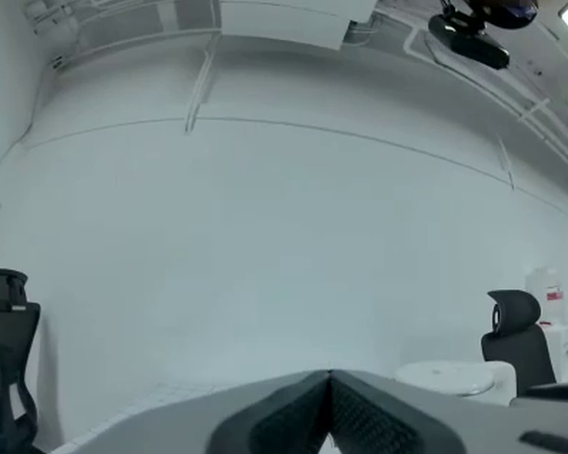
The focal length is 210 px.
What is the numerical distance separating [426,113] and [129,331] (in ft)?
7.897

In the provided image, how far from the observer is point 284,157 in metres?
1.155

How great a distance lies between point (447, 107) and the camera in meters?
1.582

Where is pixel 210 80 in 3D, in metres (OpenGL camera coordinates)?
(-0.532, 1.018, -1.402)

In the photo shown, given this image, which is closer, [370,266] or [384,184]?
[370,266]

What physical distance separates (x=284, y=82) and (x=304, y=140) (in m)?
0.589

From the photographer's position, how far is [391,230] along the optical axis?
1048mm

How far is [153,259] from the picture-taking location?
92.5cm

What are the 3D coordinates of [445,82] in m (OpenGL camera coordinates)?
(1.611, 1.651, -1.741)

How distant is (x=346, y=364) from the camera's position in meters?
0.794

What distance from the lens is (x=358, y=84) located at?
4.943 feet

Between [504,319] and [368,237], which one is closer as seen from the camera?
[504,319]

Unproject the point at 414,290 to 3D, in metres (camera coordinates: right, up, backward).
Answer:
(0.664, -0.313, -0.935)

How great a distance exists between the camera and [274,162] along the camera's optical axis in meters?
1.141

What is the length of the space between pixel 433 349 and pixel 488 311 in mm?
538

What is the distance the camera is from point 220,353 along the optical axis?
2.615ft

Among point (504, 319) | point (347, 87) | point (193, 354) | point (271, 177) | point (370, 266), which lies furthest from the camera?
point (347, 87)

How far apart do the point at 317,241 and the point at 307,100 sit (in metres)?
0.986

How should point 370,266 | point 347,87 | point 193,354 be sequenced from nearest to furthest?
point 193,354
point 370,266
point 347,87

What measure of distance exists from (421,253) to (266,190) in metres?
0.888

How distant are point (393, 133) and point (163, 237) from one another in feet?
4.859

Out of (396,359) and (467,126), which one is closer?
(396,359)

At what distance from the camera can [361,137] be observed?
1262mm
